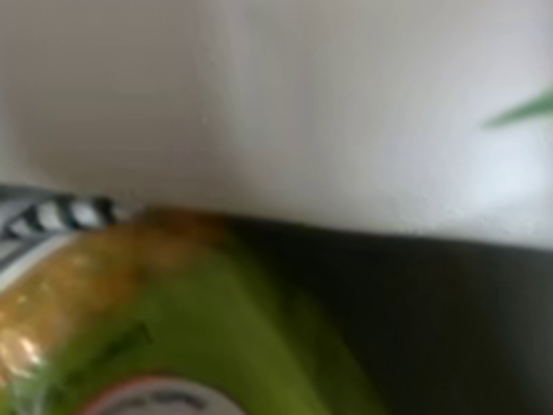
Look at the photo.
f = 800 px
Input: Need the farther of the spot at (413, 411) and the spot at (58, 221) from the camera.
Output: The spot at (413, 411).
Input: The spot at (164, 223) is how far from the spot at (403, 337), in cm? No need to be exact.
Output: Approximately 4 centimeters.
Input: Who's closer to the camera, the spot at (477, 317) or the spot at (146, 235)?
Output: The spot at (146, 235).
